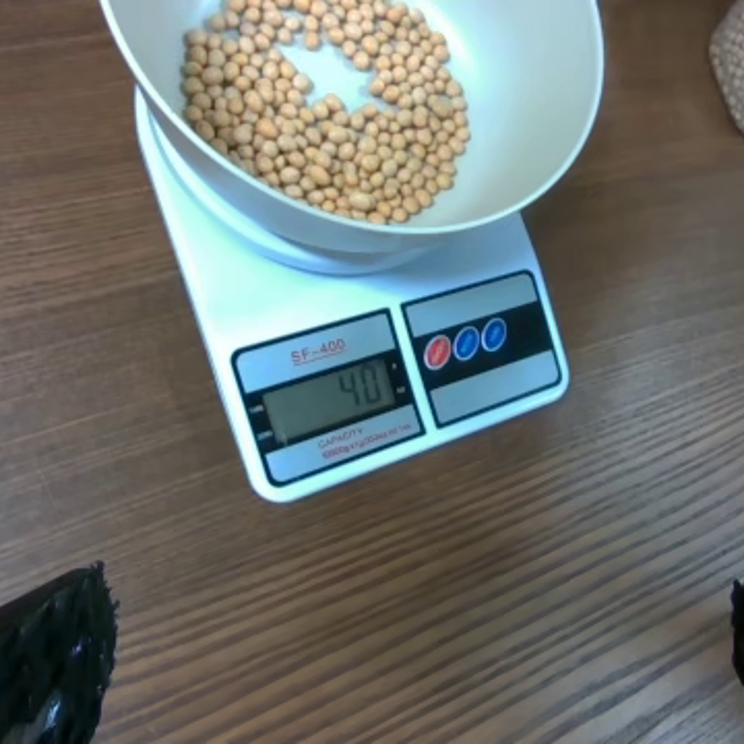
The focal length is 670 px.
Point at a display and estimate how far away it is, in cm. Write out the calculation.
Pixel: (325, 401)
Opposite edges: (269, 420), (390, 379)
Size in the image = √((390 − 269)² + (420 − 379)²) = 128 px
Actual size ≈ 5.2 cm
Distance from the camera = focal length × actual size ÷ size in the image = 670 × 5.2 ÷ 128 = 27.2 cm
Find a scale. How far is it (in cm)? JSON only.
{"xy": [385, 352], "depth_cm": 28.0}
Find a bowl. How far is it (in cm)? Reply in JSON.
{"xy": [523, 42], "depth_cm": 26.9}
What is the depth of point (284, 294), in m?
0.264
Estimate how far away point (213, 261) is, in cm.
25.6
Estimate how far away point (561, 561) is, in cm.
31.3
